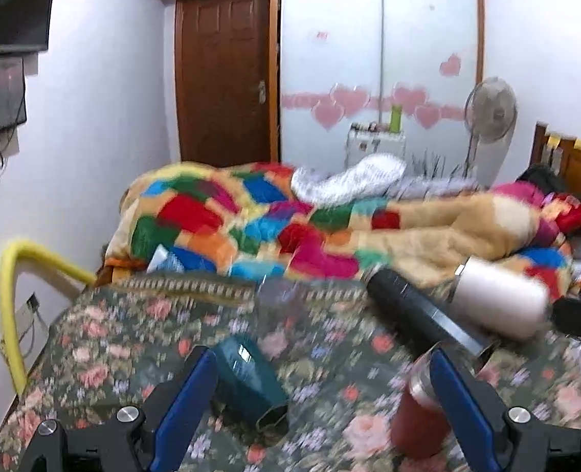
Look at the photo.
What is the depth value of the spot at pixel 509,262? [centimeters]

approximately 65.7 centimetres

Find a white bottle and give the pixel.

503,300

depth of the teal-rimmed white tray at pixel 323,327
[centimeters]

not in this picture

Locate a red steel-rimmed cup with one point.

418,413

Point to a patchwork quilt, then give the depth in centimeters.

242,218, 92.6 centimetres

